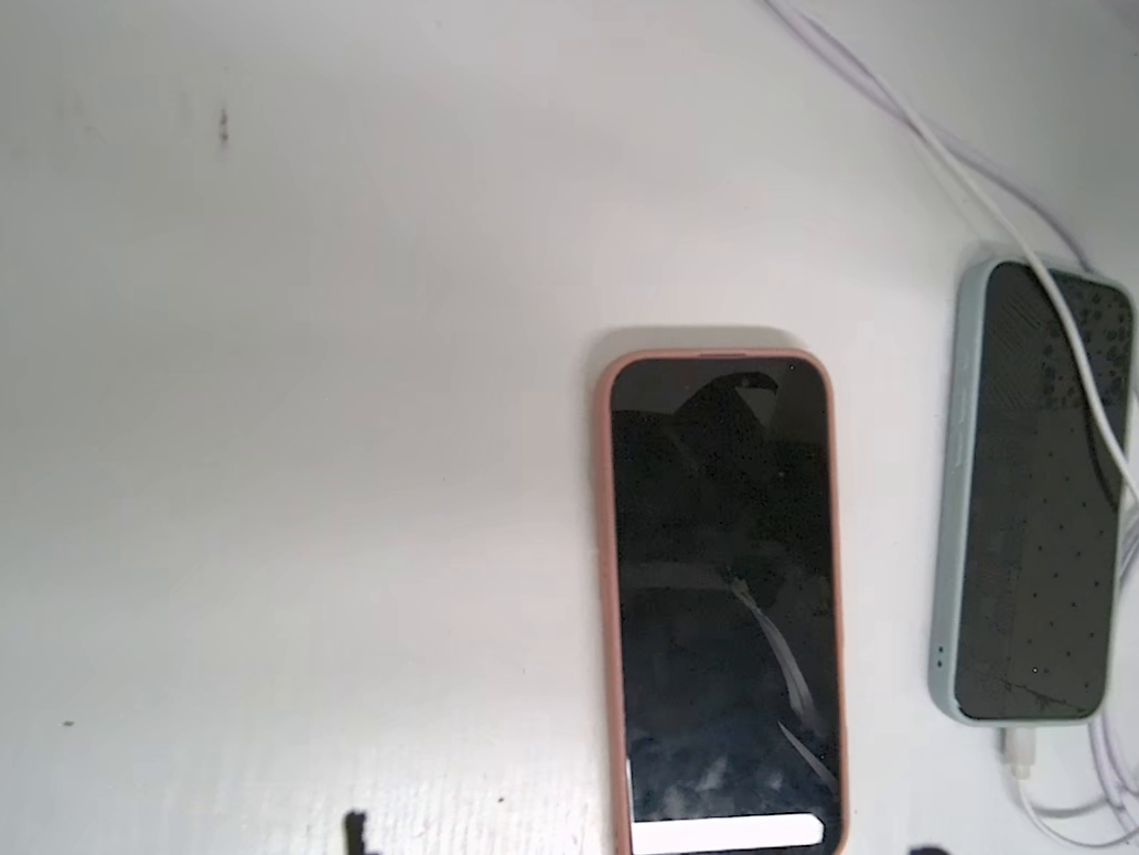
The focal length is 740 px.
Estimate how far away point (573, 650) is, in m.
0.207
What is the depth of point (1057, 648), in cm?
25.3
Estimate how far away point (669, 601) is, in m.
0.211
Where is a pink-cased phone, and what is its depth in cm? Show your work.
Pixel: (719, 628)
Endpoints: (606, 634), (842, 625)
Span in pixels = √((842 − 606)² + (634 − 625)²) = 236 px
Actual span ≈ 7.2 cm
Depth = focal length × actual span / span in pixels = 740 × 7.2 / 236 = 22.6 cm
